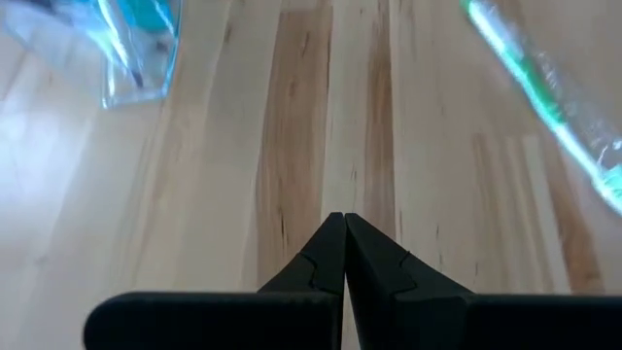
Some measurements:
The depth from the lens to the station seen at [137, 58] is 0.224m.
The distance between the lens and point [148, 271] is 0.190m.
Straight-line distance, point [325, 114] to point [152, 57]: 0.140m.
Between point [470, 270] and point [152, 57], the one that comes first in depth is point [470, 270].
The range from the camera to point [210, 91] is 0.237m.
